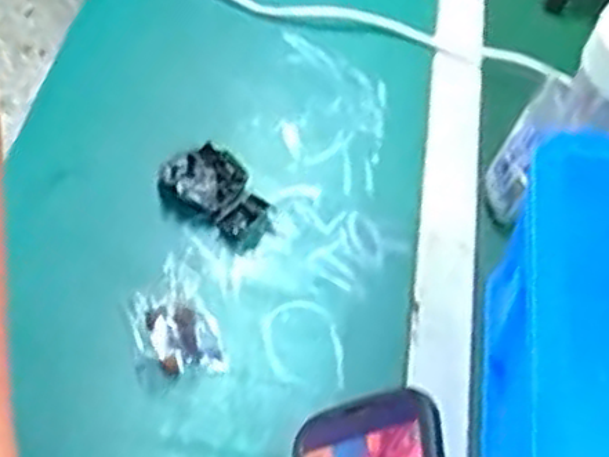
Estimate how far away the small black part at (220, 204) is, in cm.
64.0
